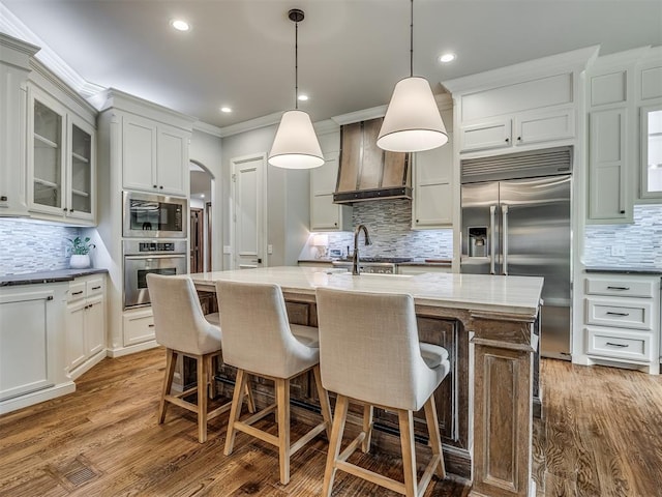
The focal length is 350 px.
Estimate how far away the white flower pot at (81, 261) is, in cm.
353.3
